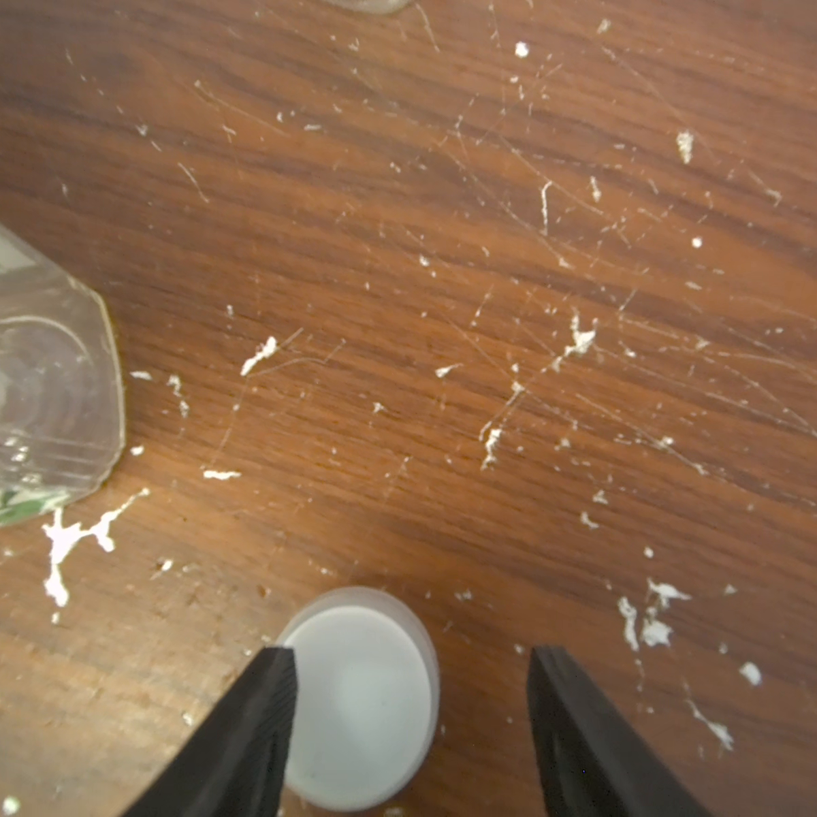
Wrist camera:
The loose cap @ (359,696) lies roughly 0.009 m from the fingertips.
